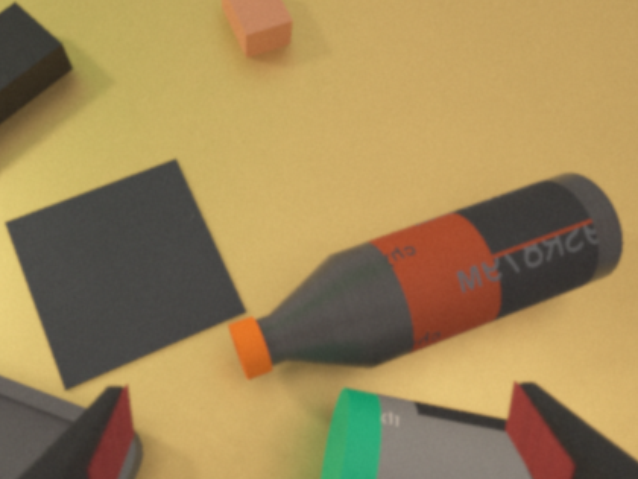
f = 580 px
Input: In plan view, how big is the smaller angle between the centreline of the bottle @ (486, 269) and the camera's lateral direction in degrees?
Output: 22
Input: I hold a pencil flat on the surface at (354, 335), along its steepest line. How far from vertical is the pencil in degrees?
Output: 48
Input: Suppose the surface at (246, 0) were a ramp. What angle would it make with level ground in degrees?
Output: 0
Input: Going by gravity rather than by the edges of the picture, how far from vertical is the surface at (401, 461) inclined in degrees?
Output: 85
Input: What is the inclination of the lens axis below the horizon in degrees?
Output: 67
